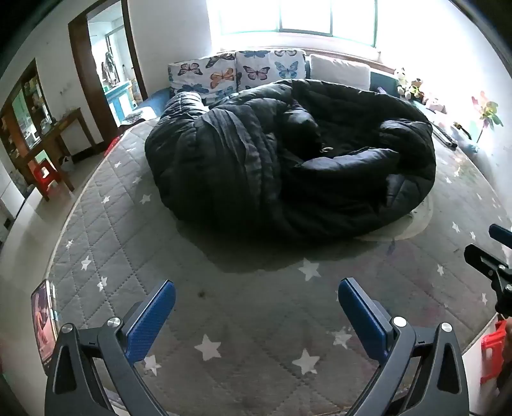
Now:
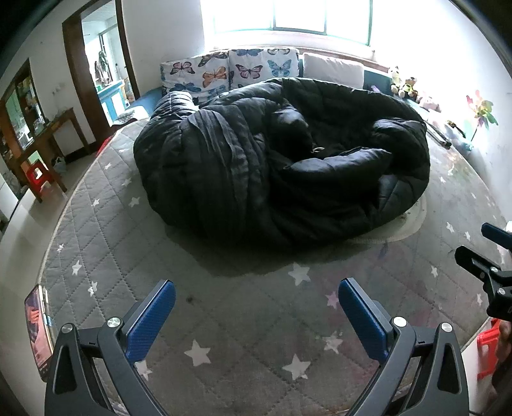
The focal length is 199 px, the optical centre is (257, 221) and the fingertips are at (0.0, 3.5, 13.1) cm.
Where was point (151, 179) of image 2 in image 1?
[164, 175]
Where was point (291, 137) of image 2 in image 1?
[302, 137]
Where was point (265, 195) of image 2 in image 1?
[278, 192]
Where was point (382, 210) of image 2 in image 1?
[390, 208]
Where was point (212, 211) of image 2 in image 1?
[227, 206]
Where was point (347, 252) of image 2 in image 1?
[357, 249]
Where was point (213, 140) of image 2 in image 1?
[227, 138]
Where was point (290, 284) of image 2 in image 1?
[300, 279]
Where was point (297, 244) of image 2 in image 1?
[309, 239]
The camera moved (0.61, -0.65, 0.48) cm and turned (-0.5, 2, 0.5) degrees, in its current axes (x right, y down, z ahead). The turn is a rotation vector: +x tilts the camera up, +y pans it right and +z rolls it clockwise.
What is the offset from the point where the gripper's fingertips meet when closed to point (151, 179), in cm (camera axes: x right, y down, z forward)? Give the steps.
Same point in image 1: (164, 175)
Lens distortion: too large to triangulate
Depth ~ 24.5 cm
Right of the camera ~ -14.9 cm
Down from the camera ~ -6.0 cm
From the fingertips = (right, down, depth) - fingertips = (-14.9, -6.0, 24.5) - (0.0, 3.5, 13.1) = (-14.9, -9.5, 11.4) cm
Would closing now pinch that exact spot? no
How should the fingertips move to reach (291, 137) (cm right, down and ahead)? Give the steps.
Same point in image 1: (302, 137)
Lens distortion: small
Without the rotation = (302, 137) rotated by (0.5, -2, -0.5) degrees = (294, 135)
Parallax in x = 294 - 291 = 3 px, too small to triangulate
Depth ~ 22.8 cm
Right of the camera ~ 4.2 cm
Down from the camera ~ -10.4 cm
From the fingertips = (right, down, depth) - fingertips = (4.2, -10.4, 22.8) - (0.0, 3.5, 13.1) = (4.2, -13.9, 9.7) cm
Would closing now pinch that exact spot? no
